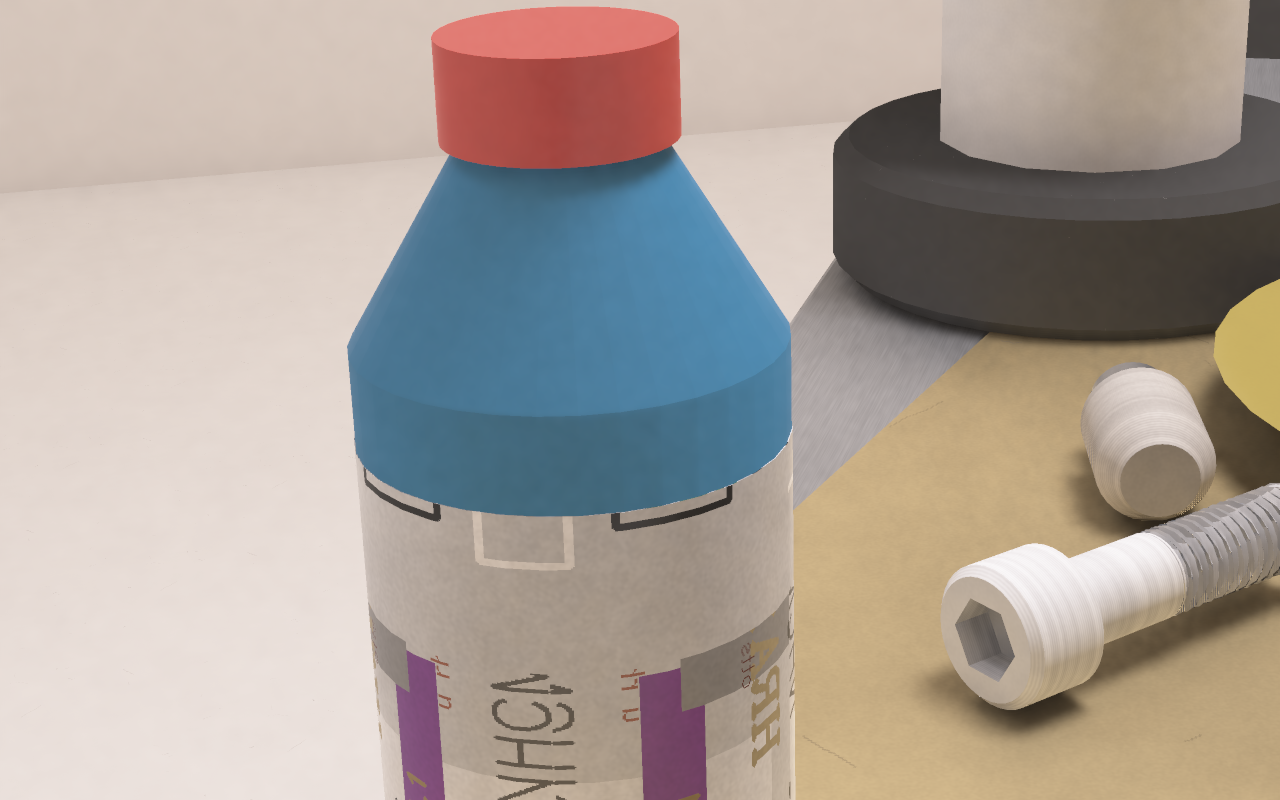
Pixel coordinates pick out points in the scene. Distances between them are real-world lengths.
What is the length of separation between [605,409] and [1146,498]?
0.197 meters

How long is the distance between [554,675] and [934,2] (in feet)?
10.058

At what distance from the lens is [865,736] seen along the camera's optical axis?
0.361 metres

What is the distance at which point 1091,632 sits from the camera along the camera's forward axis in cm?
36.1

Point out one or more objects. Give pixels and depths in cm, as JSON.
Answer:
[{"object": "bottle", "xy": [574, 443], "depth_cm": 25.8}]

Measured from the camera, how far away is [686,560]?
0.268 metres

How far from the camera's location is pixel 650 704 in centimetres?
27.2

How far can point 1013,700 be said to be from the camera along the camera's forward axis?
14.25 inches

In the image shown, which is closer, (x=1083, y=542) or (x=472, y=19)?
(x=472, y=19)

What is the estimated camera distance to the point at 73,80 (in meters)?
3.026

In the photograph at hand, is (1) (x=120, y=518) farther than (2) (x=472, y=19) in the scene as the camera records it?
Yes

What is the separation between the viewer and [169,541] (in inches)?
77.59

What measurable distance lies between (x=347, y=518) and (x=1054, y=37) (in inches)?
60.22

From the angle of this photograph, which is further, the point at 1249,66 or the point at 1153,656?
the point at 1249,66

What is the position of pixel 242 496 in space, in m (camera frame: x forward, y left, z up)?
(2.059, 0.368, -0.089)

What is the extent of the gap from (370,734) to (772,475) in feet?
4.600

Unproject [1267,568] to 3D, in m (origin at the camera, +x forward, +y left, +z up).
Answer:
(0.392, -0.110, -0.030)

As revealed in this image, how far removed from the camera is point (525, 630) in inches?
10.54
